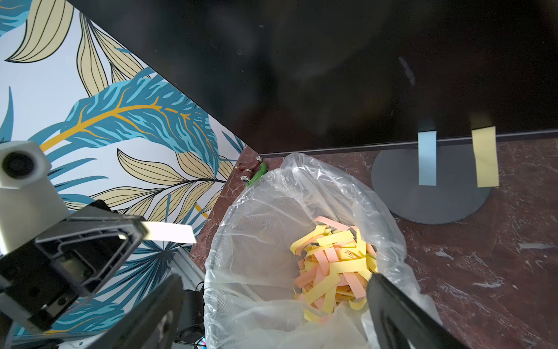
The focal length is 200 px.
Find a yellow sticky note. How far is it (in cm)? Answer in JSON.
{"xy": [483, 135], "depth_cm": 23.6}
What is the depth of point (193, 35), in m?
0.208
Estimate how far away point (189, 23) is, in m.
0.196
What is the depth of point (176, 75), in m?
0.271
